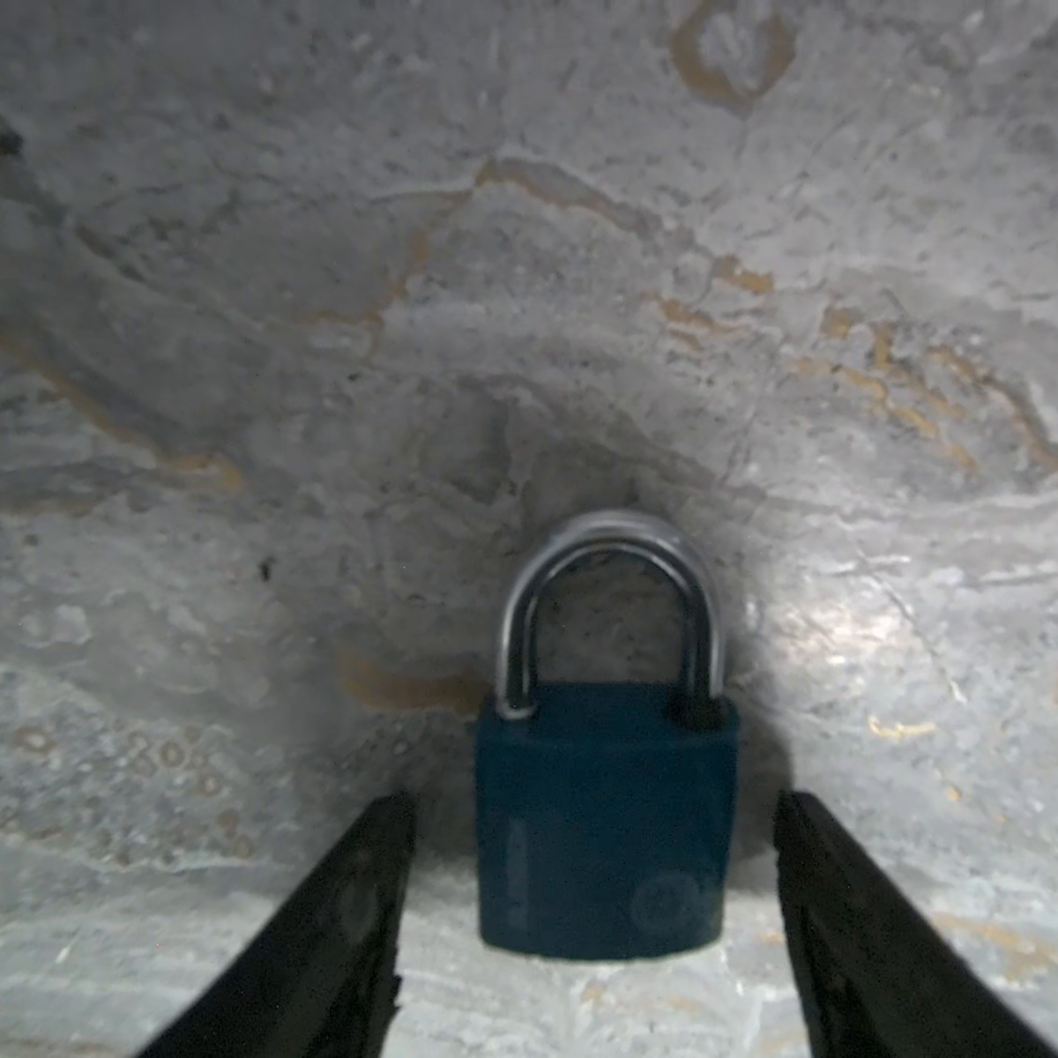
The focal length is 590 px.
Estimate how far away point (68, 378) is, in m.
0.08
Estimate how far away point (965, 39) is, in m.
0.07
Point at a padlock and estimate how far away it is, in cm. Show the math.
Position in the image: (603, 762)
Edge pixels: (476, 731), (737, 738)
Size in the image = √((737 − 476)² + (738 − 731)²) = 261 px
Physical size ≈ 3.6 cm
Distance from the camera = focal length × physical size ÷ size in the image = 590 × 3.6 ÷ 261 = 8.1 cm
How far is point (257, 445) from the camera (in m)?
0.08
